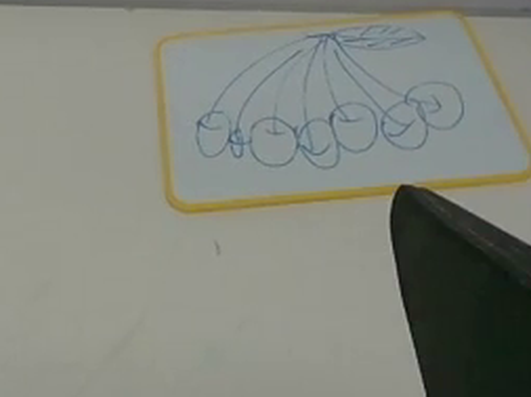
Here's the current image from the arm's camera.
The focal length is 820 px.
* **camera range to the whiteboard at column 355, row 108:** 711mm.
